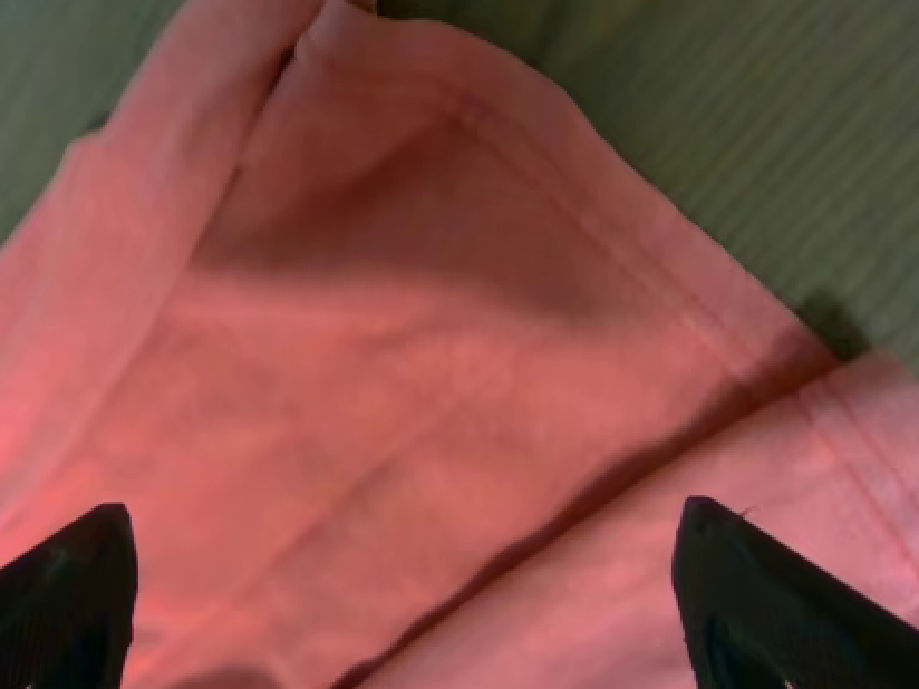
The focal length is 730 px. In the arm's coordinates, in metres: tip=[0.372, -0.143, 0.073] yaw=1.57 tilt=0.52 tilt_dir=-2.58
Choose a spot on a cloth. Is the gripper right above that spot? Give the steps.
Cloth: pixel (349, 331)
Spot straight below the gripper: (500, 441)
Error right in the picture ≈ -0.039 m
Error up in the picture ≈ 0.026 m
Picture right, in the arm's axes = (cos(yaw), sin(yaw)) = (cos(1.57), sin(1.57)) = (0.001, 1.000)
Picture up, in the arm's axes = (-sin(yaw), cos(yaw)) = (-1.000, 0.001)
Move = error right · picture right + error up · picture up = -0.039 · (0.001, 1.000) + 0.026 · (-1.000, 0.001) = (-0.026, -0.039) m
Target = tip + move = (0.372, -0.143) + (-0.026, -0.039) = (0.346, -0.182) m
Distance to move = √((-0.026)² + (-0.039)²) = 0.047 m
Lined up (within 0.02 m)? 0.047 ≥ 0.02, so no
